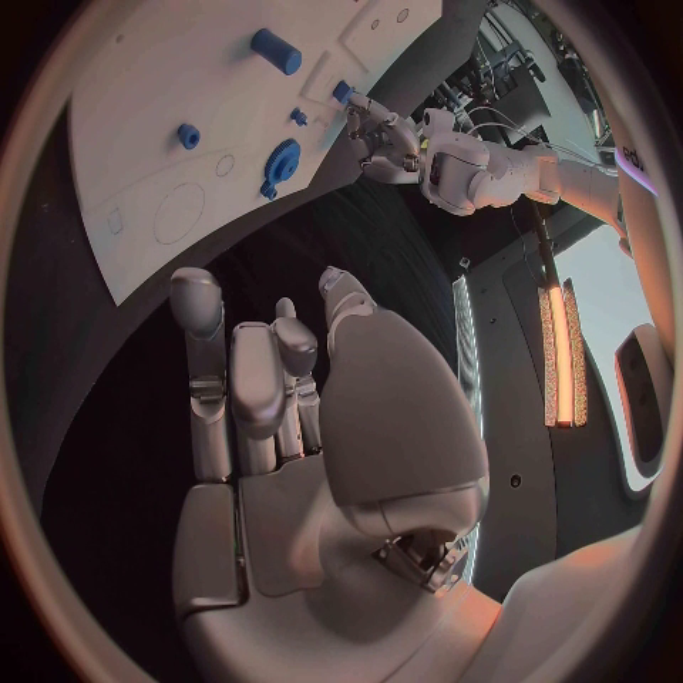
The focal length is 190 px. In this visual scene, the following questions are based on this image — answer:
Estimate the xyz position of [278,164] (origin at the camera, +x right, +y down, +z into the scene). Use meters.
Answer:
(-0.080, -0.193, 0.212)

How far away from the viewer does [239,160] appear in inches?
6.41

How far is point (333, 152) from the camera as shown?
36.0 centimetres

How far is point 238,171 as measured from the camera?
0.175 metres

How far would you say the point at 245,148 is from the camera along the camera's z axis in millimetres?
156

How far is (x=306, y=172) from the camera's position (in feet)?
1.079

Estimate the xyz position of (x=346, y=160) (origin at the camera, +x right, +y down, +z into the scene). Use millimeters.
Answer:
(28, -413, 452)

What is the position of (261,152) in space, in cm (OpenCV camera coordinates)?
(-9.3, -18.5, 18.1)

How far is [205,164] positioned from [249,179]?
0.085 meters

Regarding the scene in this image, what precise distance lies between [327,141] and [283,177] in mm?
134

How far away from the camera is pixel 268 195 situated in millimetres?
248

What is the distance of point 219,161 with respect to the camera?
14.1cm

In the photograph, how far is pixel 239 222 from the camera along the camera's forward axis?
0.281 meters

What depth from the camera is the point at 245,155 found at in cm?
16.5
